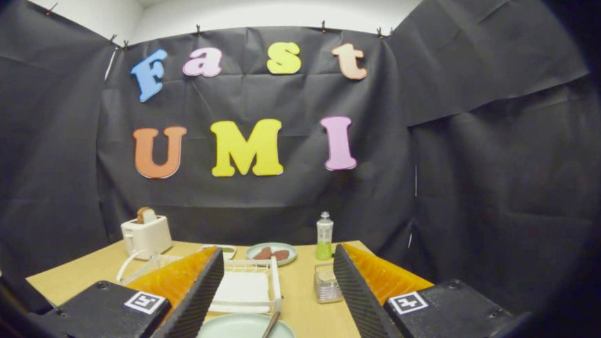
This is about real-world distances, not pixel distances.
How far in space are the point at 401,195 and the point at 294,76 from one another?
3.064 feet

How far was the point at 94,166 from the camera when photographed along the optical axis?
2.668 feet

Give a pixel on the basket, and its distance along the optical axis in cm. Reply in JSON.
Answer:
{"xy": [326, 284], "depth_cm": 47.3}

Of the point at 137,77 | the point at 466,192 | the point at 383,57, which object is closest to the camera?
the point at 466,192

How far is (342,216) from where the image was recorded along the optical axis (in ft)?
3.561

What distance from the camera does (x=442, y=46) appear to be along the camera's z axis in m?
0.710

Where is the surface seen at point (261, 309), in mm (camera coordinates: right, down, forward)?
(-84, 386, 416)

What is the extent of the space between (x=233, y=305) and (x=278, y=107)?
98.8 centimetres

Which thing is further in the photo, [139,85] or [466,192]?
[139,85]

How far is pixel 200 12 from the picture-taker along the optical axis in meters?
1.052

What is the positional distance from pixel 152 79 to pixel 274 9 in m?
0.976

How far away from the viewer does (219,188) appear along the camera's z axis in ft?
3.304

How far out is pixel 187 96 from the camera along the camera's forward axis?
98.9 centimetres

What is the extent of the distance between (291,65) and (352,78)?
352mm

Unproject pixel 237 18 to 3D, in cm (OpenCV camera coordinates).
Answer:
(-38.8, -113.8, 108.2)

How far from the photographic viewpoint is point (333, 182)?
1.086m

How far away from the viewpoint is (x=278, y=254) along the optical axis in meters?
0.776

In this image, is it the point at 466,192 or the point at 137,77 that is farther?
the point at 137,77
